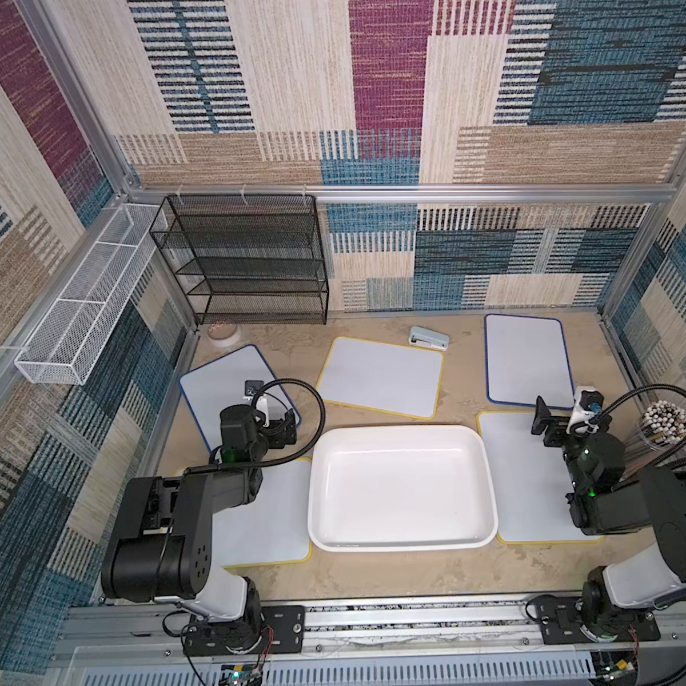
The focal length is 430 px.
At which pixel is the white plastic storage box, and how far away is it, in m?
(405, 489), 0.899 m
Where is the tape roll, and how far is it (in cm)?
(220, 330), 119.9 cm
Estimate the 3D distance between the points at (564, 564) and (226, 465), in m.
0.653
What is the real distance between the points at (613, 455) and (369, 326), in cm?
69.9
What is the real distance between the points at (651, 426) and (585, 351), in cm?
37.5
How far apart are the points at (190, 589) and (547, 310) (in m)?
1.134
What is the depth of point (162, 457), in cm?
97.3
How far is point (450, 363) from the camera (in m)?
1.119
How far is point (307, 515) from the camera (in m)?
0.810
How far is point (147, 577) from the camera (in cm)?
44.2
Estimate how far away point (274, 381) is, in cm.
80.2
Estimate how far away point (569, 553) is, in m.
0.835
